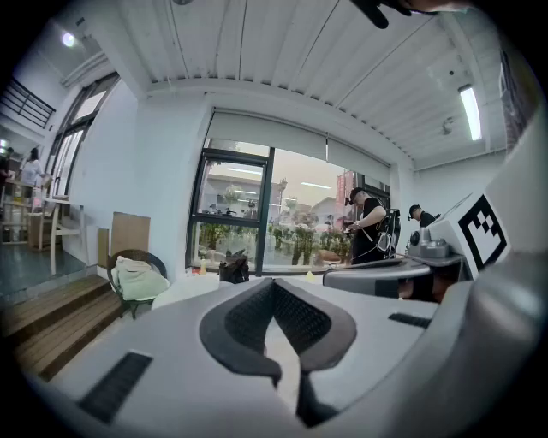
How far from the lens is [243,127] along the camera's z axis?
156.2 centimetres

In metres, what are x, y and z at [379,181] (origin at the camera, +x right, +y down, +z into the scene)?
(2.234, -0.709, 2.198)

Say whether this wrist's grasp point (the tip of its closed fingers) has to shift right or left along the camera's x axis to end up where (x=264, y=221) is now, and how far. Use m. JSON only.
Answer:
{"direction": "left", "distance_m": 0.115}

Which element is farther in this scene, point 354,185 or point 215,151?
point 354,185

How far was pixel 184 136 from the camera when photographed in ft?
3.886

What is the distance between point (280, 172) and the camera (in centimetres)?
176.2

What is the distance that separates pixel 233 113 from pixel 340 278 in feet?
7.139

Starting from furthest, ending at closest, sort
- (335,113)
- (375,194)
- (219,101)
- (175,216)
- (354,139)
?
(375,194) → (354,139) → (335,113) → (219,101) → (175,216)

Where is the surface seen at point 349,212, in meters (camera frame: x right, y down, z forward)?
(1.367, -0.055, 2.092)

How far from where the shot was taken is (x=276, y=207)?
5.719ft

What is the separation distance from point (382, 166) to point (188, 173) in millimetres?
3506

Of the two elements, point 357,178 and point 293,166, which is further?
point 357,178

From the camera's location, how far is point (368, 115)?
60.09 inches

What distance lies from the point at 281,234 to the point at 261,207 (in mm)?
467

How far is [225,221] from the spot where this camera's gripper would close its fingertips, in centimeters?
155.5

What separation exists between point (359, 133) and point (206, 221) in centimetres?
280.0

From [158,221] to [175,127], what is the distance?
3.726 ft

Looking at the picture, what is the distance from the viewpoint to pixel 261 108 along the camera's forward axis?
60.18 inches

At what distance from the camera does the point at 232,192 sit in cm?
161.1

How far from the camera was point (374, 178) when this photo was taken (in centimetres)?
210.9

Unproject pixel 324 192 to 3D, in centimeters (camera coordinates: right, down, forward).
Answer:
(83.2, -36.4, 195.5)

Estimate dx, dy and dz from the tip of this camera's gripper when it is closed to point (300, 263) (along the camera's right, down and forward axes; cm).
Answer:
(40.0, 66.6, 171.9)

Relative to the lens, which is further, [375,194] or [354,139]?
[375,194]

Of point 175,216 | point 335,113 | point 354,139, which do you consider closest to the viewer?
point 175,216

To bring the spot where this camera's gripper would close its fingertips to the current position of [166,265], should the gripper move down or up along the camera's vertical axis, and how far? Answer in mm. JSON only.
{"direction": "down", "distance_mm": 482}

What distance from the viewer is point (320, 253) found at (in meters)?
1.921

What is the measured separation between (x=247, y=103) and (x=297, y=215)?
1752mm
